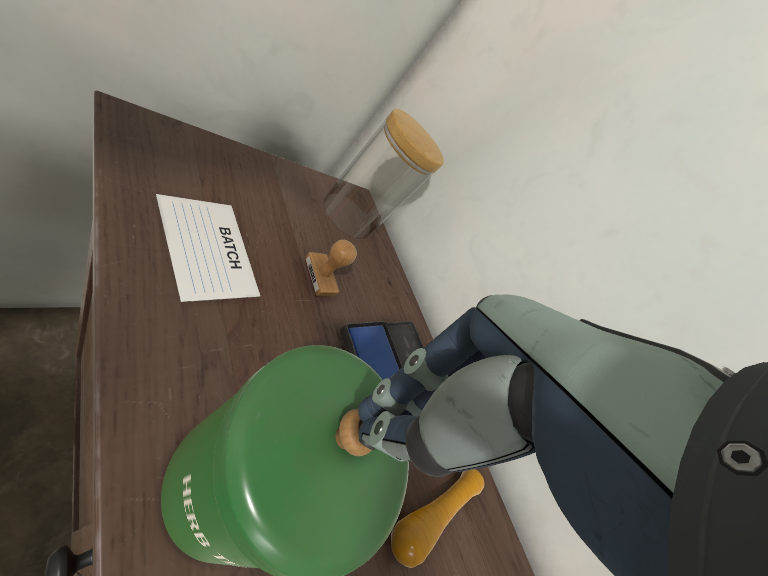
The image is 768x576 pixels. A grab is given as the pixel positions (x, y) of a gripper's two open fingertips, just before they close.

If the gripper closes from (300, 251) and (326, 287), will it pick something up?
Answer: No

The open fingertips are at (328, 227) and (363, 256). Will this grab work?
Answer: No

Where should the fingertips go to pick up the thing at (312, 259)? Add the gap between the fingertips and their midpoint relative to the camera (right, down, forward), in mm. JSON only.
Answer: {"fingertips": [[326, 238], [345, 285]], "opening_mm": 70, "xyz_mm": [-60, -34, 382]}

